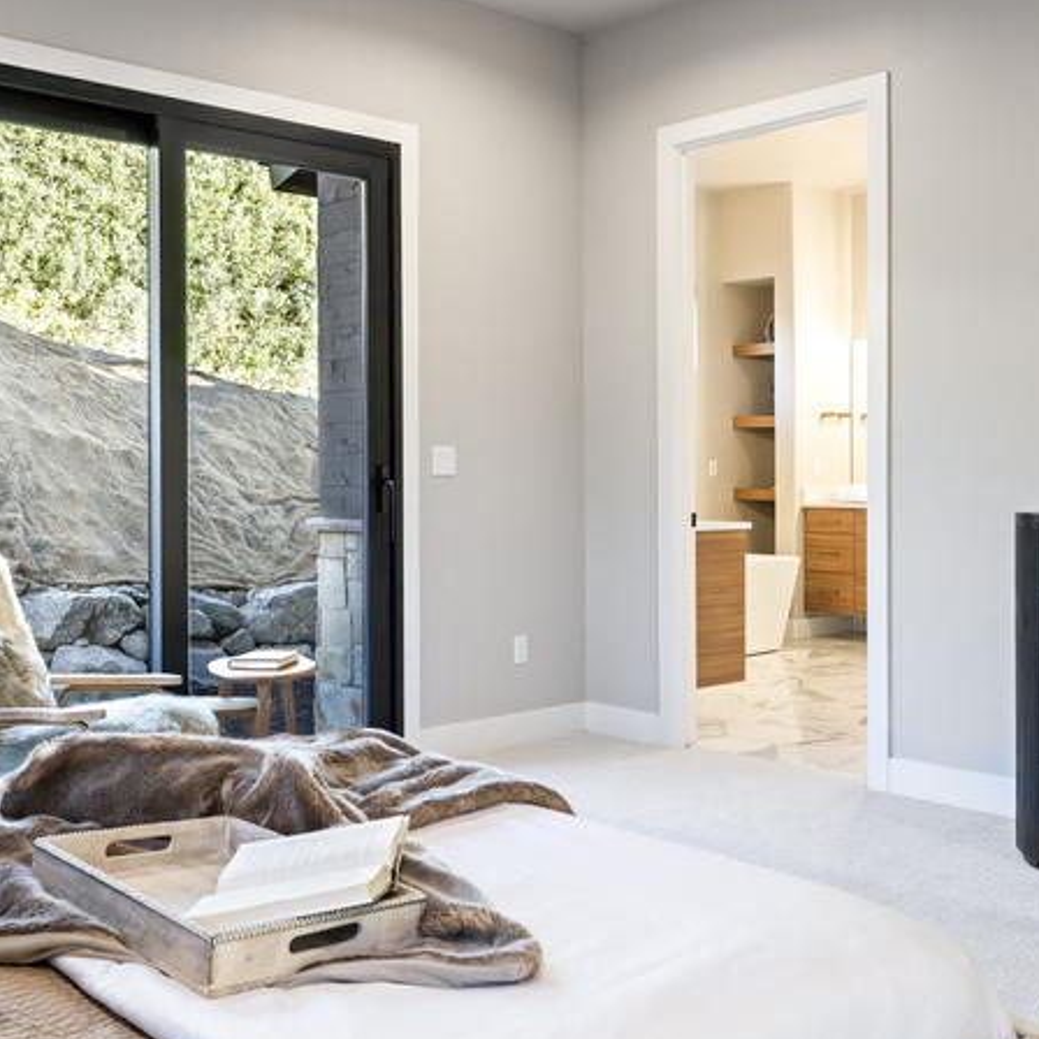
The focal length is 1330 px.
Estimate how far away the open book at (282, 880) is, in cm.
152.1
